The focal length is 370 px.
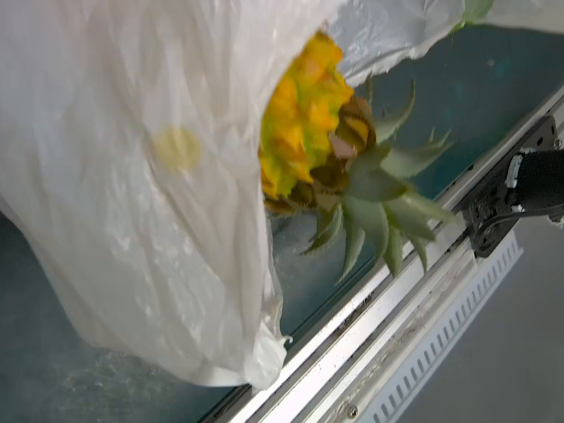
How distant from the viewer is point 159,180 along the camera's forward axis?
86 mm

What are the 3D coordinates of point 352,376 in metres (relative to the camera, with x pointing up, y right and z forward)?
(-0.130, 0.060, 0.292)

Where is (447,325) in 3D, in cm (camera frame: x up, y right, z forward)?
(-10.9, 17.1, 34.9)

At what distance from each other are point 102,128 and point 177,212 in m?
0.022

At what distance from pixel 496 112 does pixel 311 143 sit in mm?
326

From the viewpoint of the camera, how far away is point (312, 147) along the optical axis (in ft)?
0.459

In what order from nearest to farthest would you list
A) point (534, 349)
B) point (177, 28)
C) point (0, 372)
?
point (177, 28) < point (0, 372) < point (534, 349)

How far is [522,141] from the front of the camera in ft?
1.276

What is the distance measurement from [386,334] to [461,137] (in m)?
0.193

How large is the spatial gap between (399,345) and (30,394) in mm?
264

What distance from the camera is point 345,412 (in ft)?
0.950

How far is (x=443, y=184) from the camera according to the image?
1.104 ft

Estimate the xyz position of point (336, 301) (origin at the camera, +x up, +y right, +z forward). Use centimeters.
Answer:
(-6.7, 4.4, 28.2)

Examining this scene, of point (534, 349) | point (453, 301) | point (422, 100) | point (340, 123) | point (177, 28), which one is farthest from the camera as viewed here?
point (534, 349)

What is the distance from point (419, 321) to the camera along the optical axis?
32.9 cm

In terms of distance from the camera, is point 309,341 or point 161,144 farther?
point 309,341

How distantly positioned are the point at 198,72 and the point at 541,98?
0.482 m

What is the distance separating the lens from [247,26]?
3.08 inches

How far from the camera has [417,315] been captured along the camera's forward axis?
32.7 centimetres

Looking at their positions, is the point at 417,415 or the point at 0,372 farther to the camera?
the point at 417,415

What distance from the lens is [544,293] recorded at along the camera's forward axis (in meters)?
0.445

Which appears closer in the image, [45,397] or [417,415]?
[45,397]

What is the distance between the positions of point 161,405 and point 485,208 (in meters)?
0.330
